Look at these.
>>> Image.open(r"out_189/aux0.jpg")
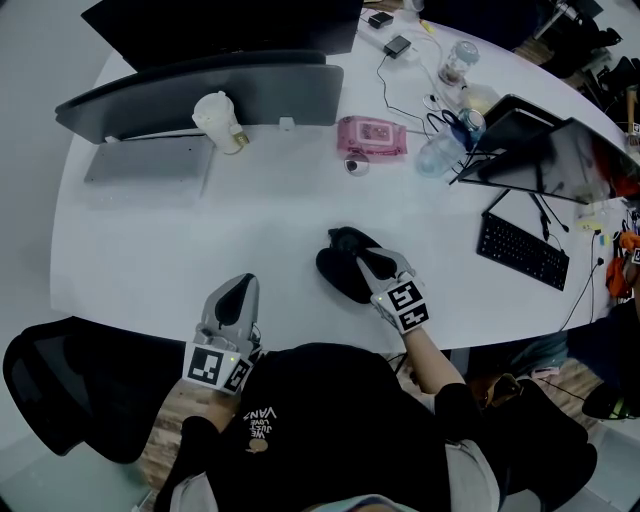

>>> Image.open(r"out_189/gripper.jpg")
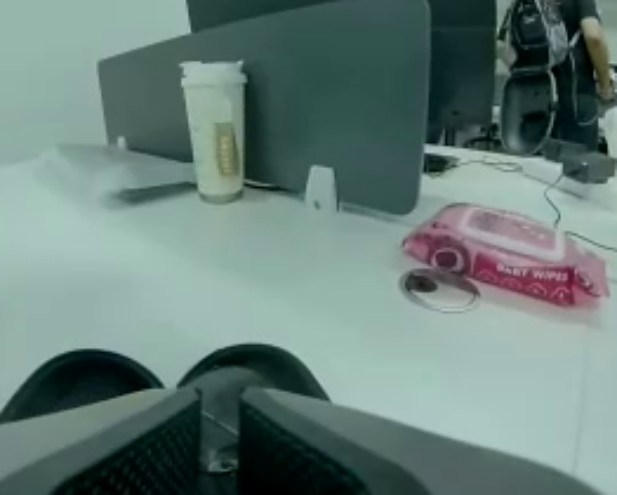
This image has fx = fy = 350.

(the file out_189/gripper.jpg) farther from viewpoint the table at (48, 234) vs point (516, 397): the table at (48, 234)
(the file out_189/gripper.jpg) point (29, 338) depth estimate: 20.4 cm
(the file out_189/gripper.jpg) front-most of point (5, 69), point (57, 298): point (57, 298)
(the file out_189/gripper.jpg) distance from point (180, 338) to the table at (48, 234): 27.7 cm
